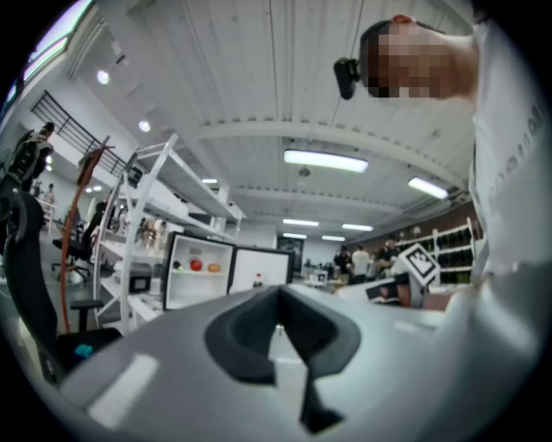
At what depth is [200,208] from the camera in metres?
2.171

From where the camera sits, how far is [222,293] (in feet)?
2.663

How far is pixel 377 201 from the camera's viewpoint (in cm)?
309.1

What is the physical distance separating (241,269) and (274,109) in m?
1.806

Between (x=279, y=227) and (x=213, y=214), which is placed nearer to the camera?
(x=213, y=214)

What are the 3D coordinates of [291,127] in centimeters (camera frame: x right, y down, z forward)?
(18.7, -118.9, 144.2)

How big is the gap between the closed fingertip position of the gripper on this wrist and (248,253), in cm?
74.9

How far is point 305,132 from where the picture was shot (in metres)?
1.419

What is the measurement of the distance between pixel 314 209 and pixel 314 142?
2505 millimetres

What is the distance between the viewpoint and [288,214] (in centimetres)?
456.5

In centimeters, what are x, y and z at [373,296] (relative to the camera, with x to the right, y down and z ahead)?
(14.1, 11.2, 15.0)

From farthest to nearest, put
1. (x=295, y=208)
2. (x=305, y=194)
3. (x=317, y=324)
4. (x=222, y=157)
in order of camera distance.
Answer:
1. (x=295, y=208)
2. (x=305, y=194)
3. (x=222, y=157)
4. (x=317, y=324)

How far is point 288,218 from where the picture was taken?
4538mm

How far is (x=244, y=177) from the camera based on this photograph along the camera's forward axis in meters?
2.902

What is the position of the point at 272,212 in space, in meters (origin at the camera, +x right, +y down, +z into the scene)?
(-0.186, -0.289, 4.716)

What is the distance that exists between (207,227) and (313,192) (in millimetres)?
2585

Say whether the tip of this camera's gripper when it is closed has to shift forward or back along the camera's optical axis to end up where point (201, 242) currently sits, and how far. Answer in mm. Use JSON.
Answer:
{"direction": "forward", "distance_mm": 611}

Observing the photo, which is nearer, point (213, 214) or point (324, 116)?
point (324, 116)

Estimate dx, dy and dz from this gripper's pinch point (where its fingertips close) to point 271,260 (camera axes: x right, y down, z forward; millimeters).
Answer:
(-45, 190, 667)

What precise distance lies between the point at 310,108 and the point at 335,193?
223.6cm

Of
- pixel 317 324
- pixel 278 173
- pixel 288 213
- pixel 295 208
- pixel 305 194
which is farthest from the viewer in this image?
pixel 288 213

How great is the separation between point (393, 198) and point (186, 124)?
463.2 centimetres

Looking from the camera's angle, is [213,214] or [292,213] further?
[292,213]

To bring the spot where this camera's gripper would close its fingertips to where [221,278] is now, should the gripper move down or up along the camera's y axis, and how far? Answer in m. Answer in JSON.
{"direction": "down", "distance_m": 0.373}

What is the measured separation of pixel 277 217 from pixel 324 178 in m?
2.435

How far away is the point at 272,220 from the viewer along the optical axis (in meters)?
4.618

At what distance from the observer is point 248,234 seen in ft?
16.806
